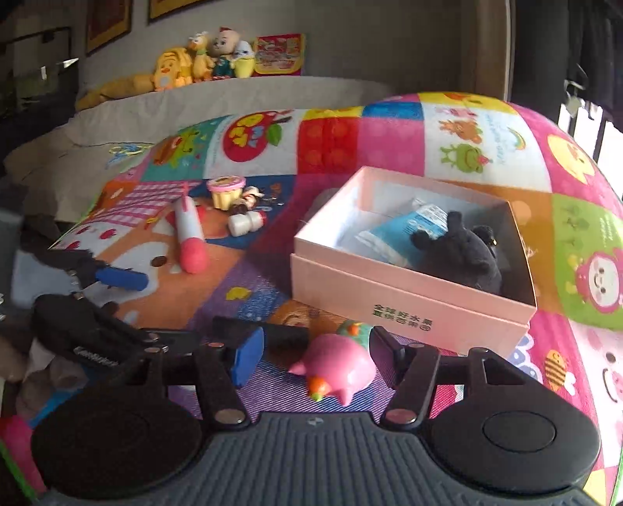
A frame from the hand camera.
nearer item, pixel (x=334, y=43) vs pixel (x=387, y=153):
Pixel (x=387, y=153).
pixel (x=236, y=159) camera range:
49.6 centimetres.
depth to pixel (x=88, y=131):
141.4 centimetres.
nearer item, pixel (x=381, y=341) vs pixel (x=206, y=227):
Pixel (x=381, y=341).
